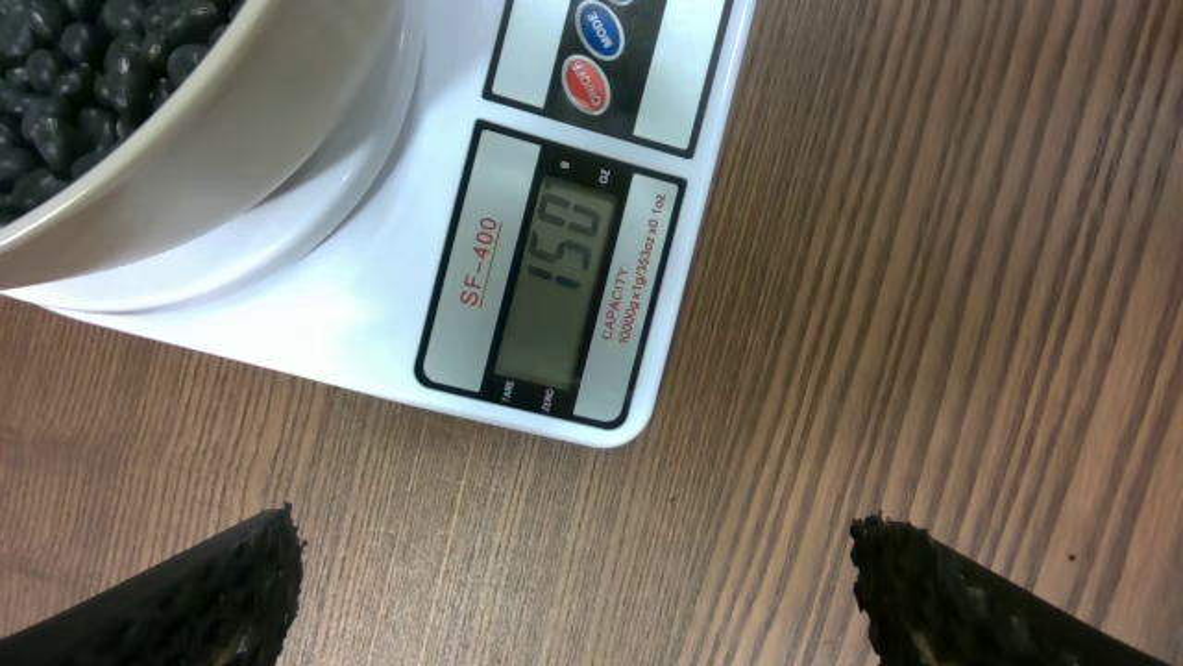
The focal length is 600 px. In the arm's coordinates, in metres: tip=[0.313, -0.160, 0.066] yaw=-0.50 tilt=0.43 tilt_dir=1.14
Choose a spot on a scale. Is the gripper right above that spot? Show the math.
Scale: at (511, 172)
Going straight down, the gripper lands at: (597, 458)
Gap right in the image ≈ -0.023 m
Gap up in the image ≈ 0.073 m
Image right, in the arm's axes = (cos(yaw), sin(yaw)) = (cos(-0.50), sin(-0.50)) = (0.878, -0.479)
Image up, in the arm's axes = (-sin(yaw), cos(yaw)) = (0.479, 0.878)
Move = gap right × image right + gap up × image up = -0.023 × (0.878, -0.479) + 0.073 × (0.479, 0.878) = (0.015, 0.075) m
Target = tip + move = (0.313, -0.160) + (0.015, 0.075) = (0.328, -0.085) m
Length of the move = √(0.015² + 0.075²) = 0.076 m
Lined up (within 0.02 m)? 0.076 ≥ 0.02, so no
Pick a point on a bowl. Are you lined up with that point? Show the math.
Bowl: at (228, 139)
Going straight down, the gripper lands at: (597, 458)
Gap right in the image ≈ -0.049 m
Gap up in the image ≈ 0.060 m
Image right, in the arm's axes = (cos(yaw), sin(yaw)) = (cos(-0.50), sin(-0.50)) = (0.878, -0.479)
Image up, in the arm's axes = (-sin(yaw), cos(yaw)) = (0.479, 0.878)
Move = gap right × image right + gap up × image up = -0.049 × (0.878, -0.479) + 0.060 × (0.479, 0.878) = (-0.014, 0.076) m
Target = tip + move = (0.313, -0.160) + (-0.014, 0.076) = (0.299, -0.084) m
Length of the move = √((-0.014)² + 0.076²) = 0.077 m
Lined up (within 0.02 m)? 0.077 ≥ 0.02, so no
